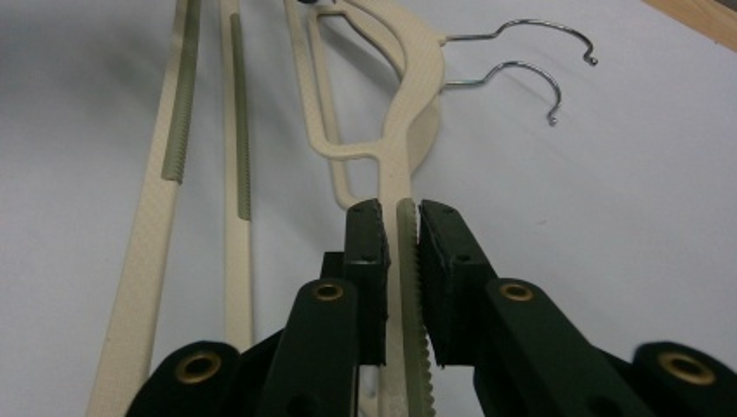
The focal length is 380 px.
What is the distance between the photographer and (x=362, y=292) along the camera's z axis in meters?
0.075

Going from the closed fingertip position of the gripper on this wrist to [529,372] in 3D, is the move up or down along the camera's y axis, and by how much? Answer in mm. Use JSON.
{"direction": "down", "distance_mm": 16}

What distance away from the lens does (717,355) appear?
173 millimetres

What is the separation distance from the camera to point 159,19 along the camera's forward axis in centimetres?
24.1

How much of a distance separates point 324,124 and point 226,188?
0.063 m

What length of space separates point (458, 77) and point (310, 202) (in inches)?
4.98

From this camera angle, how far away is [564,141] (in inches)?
8.74

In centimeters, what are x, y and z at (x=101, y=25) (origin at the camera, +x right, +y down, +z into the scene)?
(-16.7, -11.5, 23.5)

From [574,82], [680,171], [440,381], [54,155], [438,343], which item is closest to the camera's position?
[438,343]

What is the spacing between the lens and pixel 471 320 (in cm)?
7.5

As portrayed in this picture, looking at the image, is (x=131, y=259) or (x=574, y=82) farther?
(x=574, y=82)

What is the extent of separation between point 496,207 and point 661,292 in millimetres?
89

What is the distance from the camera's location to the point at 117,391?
0.264 feet

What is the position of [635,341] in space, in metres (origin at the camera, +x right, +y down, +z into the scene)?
(0.123, 0.061, 0.173)

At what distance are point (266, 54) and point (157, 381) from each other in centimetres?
22.0

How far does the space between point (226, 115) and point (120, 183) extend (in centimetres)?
6.4

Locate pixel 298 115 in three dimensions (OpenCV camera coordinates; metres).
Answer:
(-0.040, -0.053, 0.215)

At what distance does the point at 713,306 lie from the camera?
183 millimetres

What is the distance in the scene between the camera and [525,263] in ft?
0.610

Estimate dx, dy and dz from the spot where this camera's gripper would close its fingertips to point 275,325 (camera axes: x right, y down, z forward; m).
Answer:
(-0.049, 0.045, 0.051)

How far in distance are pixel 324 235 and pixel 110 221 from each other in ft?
0.334

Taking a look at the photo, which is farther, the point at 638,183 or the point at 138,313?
the point at 638,183

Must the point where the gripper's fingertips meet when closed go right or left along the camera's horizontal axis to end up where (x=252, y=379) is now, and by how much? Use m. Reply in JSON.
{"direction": "left", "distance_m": 0.027}

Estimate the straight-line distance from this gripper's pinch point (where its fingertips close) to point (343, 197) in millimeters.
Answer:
83

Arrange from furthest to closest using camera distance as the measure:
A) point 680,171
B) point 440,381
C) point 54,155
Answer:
point 680,171 → point 54,155 → point 440,381

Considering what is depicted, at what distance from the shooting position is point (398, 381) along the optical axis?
79mm

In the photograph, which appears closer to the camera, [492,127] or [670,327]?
[670,327]
